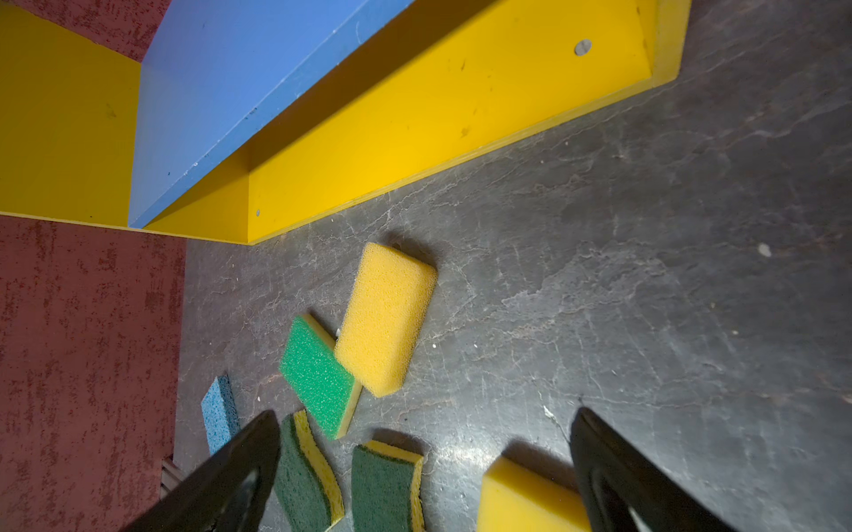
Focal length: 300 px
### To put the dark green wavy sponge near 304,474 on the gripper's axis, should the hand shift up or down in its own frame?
down

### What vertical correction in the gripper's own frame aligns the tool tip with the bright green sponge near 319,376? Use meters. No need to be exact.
down by 0.15 meters

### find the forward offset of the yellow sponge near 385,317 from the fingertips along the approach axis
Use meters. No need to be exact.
0.15 meters

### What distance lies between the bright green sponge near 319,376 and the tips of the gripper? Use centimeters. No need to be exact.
25 centimeters

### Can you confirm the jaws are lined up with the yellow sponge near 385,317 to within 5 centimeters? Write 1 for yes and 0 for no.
0

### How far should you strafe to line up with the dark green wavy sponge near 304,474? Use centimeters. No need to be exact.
left by 12 centimeters

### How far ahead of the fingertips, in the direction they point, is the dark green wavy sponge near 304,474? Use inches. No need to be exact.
5 inches

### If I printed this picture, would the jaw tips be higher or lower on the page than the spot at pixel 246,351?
lower

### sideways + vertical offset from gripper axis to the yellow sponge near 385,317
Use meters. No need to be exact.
left by 0.03 meters, down by 0.07 meters

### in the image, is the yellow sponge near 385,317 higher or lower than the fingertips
higher

